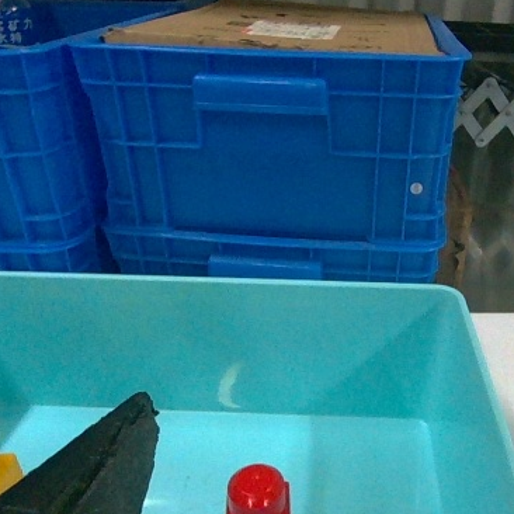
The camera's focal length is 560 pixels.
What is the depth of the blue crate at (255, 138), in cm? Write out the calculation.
True size ~ 29.5 cm
Opposite edges: (103, 147), (451, 127)
Size in pixels = sqrt((451 - 103)**2 + (147 - 127)**2) = 349 px
Distance from the camera = focal length * true size / size in pixels = 560 * 29.5 / 349 = 47.3 cm
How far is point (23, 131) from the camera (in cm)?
43.5
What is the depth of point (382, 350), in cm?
35.5
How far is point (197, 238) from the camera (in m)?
0.50
